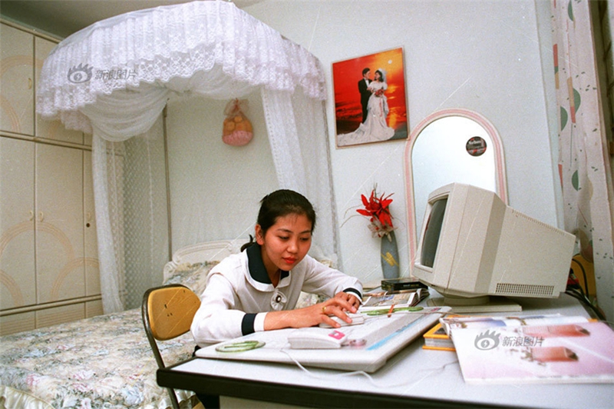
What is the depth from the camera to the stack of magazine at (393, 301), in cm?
136.0
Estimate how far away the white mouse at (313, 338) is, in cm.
73.8
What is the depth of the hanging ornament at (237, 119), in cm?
304.3
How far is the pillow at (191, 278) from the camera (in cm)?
291.4
